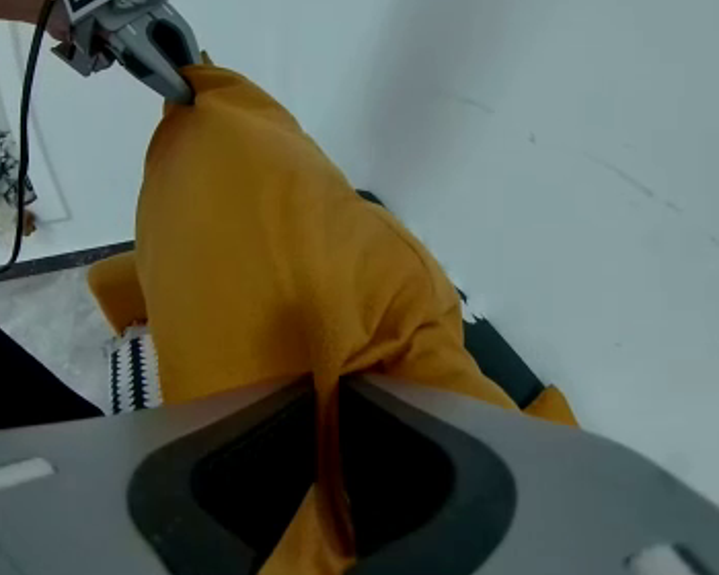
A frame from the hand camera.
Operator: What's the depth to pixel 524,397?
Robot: approximately 43.6 cm
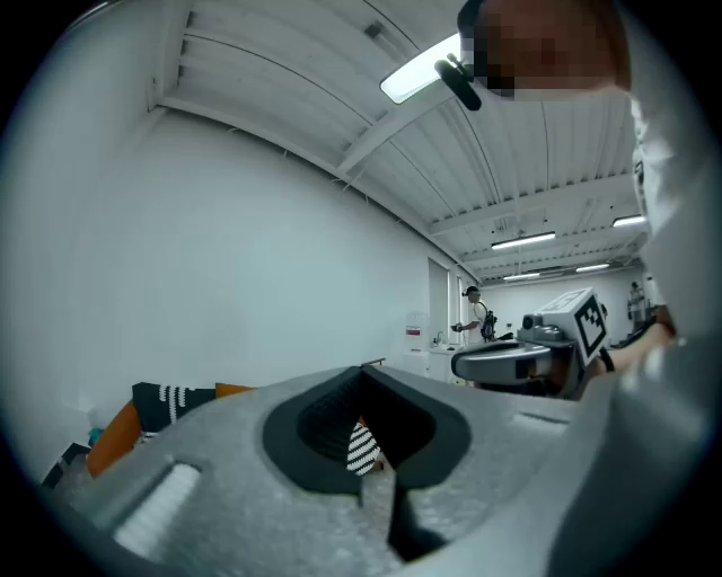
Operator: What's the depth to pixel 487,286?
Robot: approximately 451.9 cm
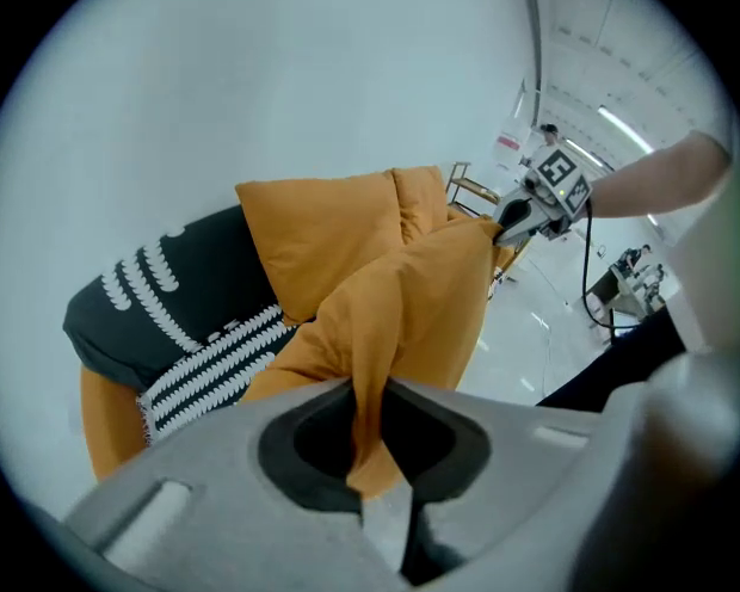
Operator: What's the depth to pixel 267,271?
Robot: approximately 43.4 cm
